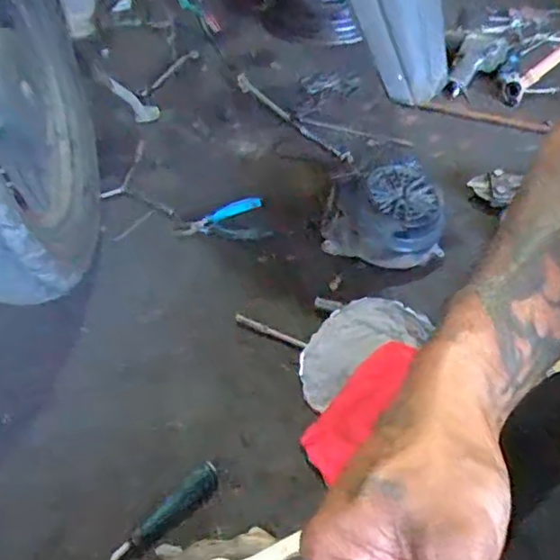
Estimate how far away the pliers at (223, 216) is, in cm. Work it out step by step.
Edge pixels: (175, 230), (262, 207)
Real size across the view ~ 13.8 cm
Apparent size = sqrt((262 - 175)**2 + (230 - 207)**2) = 90 px
Focal length ~ 590 px
Distance = focal length * real size / apparent size = 590 * 13.8 / 90 = 90.5 cm
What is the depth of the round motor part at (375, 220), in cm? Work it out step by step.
Edge pixels: (322, 217), (444, 217)
Real size across the view ~ 17.3 cm
Apparent size = 444 - 322 = 122 px
Distance = focal length * real size / apparent size = 590 * 17.3 / 122 = 83.7 cm
